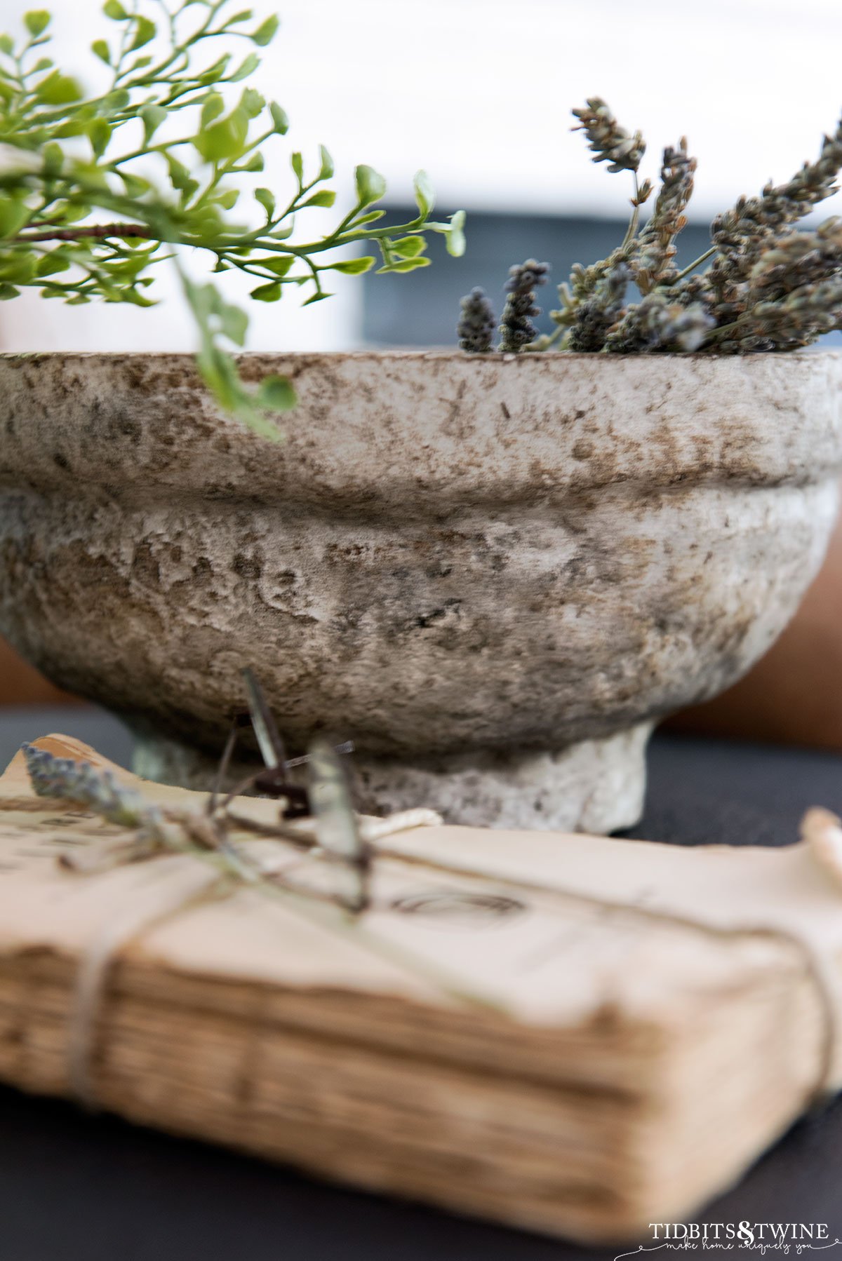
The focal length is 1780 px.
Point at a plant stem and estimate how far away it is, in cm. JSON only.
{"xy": [91, 232], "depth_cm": 41.3}
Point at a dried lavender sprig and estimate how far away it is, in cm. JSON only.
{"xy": [666, 221], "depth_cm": 45.3}
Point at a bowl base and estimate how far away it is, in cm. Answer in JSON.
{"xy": [471, 783], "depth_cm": 48.6}
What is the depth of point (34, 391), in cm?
43.7
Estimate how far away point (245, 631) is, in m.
0.44
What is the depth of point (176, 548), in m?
0.44
